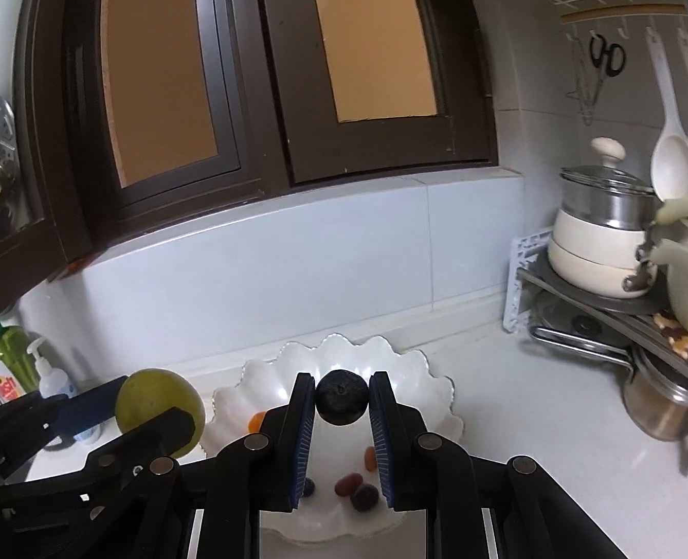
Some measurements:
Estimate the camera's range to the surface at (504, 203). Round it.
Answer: 45 cm.
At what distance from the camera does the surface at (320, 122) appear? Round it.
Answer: 41 cm.
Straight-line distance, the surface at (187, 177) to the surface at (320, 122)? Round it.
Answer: 24 cm.
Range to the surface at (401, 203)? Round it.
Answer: 42 cm.
